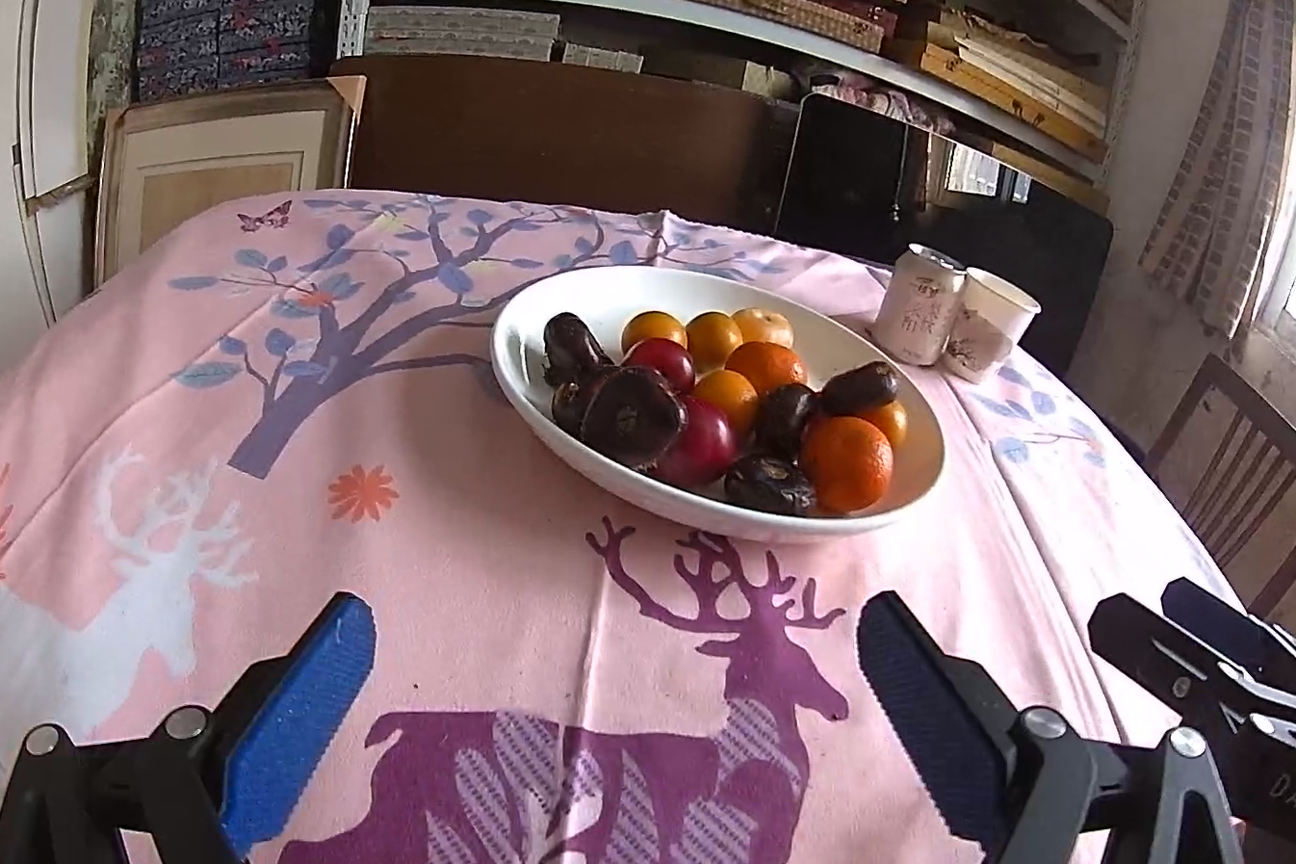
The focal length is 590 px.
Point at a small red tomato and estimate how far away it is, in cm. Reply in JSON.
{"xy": [661, 351], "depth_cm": 29.2}
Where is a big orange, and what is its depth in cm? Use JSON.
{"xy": [849, 458], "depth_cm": 25.0}
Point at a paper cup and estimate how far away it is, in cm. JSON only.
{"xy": [998, 311], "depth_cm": 40.0}
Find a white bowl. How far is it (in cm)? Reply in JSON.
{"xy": [609, 294], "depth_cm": 38.5}
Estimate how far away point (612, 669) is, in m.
0.195
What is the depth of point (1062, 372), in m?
1.265
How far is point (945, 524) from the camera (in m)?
0.288
